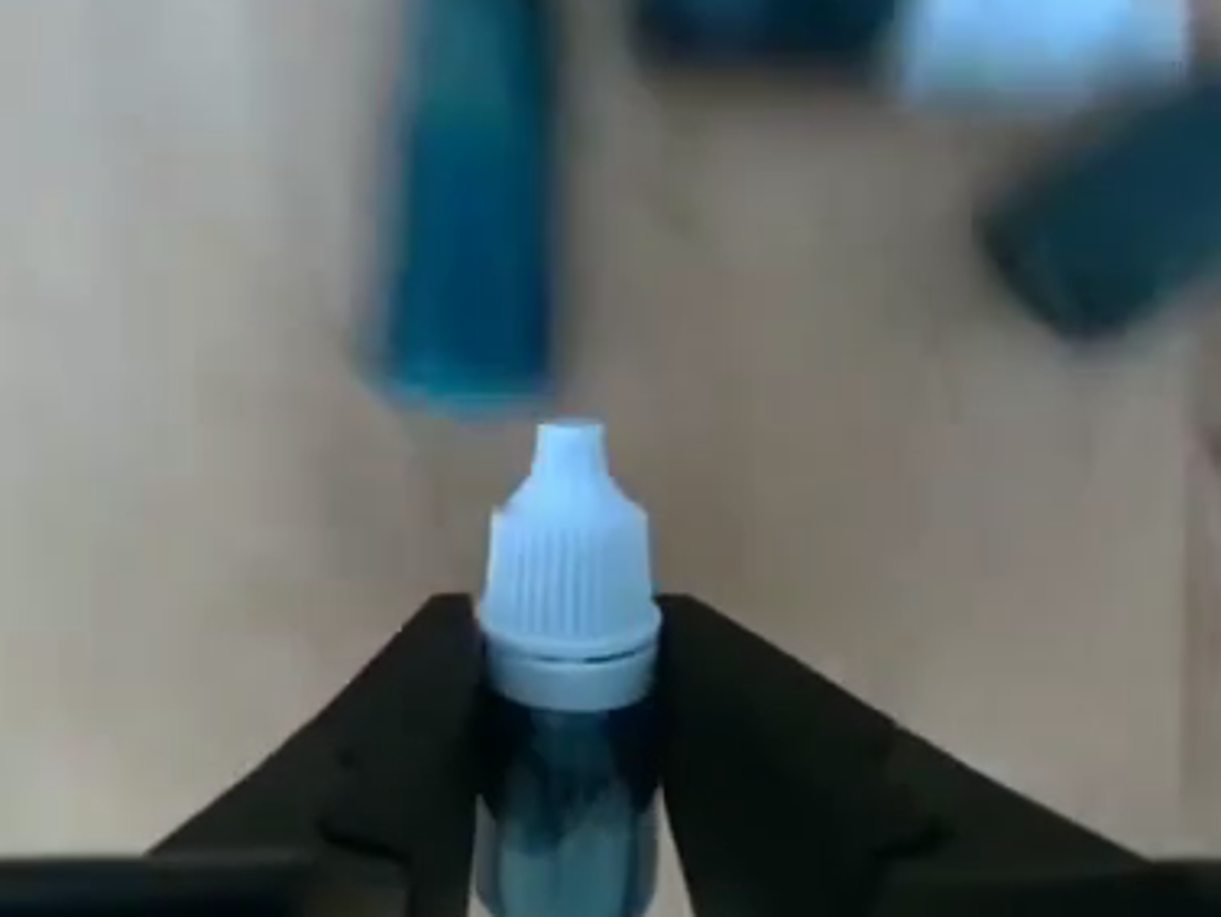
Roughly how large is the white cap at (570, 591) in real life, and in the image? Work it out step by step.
Real size ≈ 2.4 cm
Edge pixels: (570, 422), (570, 708)
Size in the image = 708 - 422 = 286 px
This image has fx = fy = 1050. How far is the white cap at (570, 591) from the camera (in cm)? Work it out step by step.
Distance from the camera = focal length * real size / size in the image = 1050 * 2.4 / 286 = 8.8 cm
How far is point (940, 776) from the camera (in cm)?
6.8
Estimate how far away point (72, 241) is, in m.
0.115
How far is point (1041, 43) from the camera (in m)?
0.088
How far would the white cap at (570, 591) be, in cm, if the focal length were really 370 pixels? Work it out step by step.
Distance from the camera = focal length * real size / size in the image = 370 * 2.4 / 286 = 3.1 cm
